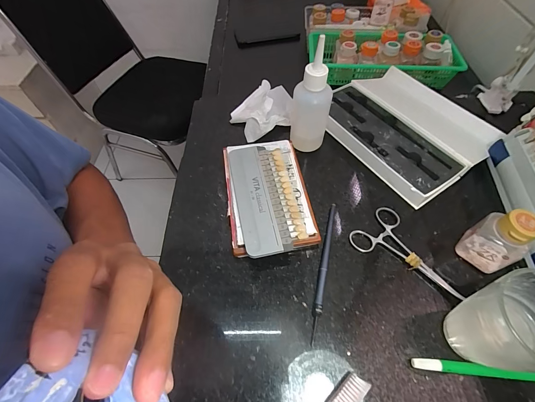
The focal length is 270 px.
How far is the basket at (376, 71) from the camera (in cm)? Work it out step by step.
Edges: (308, 59), (466, 63)
Actual size parallel to the image plane ≈ 33.6 cm
Size in pixels = √((466 - 308)² + (63 - 59)²) = 158 px
Depth = focal length × actual size / size in pixels = 270 × 33.6 / 158 = 57.4 cm
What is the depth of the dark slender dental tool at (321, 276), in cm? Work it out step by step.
Edges: (331, 206), (312, 348)
Actual size parallel to the image plane ≈ 15.5 cm
Size in pixels = √((331 - 312)² + (348 - 206)²) = 143 px
Depth = focal length × actual size / size in pixels = 270 × 15.5 / 143 = 29.3 cm
